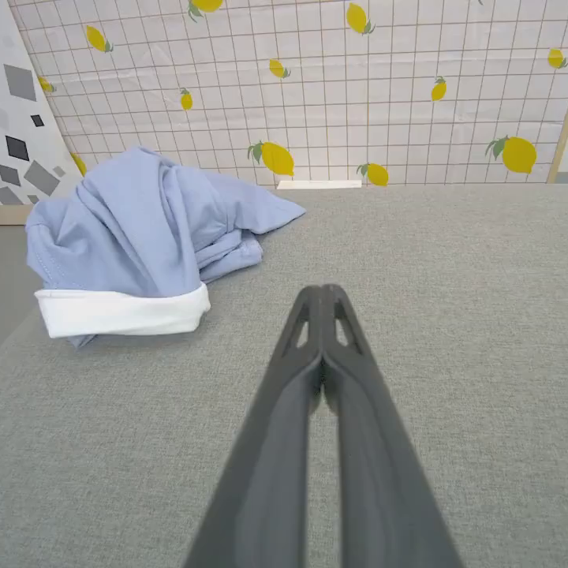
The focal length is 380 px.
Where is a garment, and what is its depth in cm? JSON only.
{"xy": [158, 222], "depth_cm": 28.5}
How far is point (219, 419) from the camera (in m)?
0.239
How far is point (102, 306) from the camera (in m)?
0.270
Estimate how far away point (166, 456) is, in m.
0.226
